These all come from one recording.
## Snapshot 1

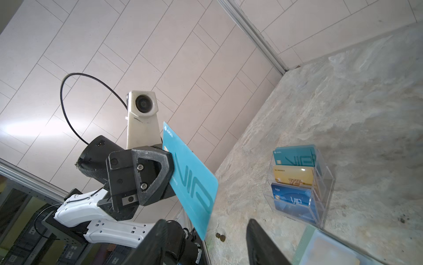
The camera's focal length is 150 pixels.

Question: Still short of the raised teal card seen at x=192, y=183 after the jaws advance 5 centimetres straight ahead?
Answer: no

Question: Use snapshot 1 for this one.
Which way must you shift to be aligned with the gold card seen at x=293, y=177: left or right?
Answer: right

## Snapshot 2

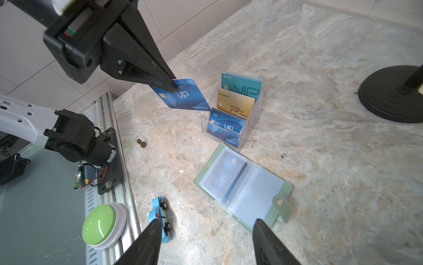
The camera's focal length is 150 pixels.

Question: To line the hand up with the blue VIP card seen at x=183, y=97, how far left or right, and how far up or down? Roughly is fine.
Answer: left by 3 centimetres and up by 5 centimetres

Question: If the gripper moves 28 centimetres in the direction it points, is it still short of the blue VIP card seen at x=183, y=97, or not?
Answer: no

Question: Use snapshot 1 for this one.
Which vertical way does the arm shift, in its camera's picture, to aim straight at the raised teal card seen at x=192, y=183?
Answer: up

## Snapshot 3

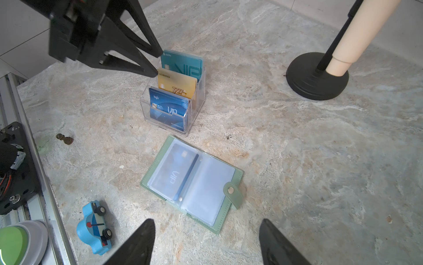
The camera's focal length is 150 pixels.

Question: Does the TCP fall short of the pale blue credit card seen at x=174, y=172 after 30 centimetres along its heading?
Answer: no

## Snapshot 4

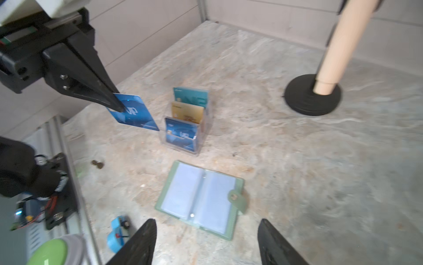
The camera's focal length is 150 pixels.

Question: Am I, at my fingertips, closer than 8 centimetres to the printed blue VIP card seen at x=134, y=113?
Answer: no

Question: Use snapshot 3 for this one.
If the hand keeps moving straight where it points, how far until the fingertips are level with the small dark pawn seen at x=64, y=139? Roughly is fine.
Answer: 23 centimetres

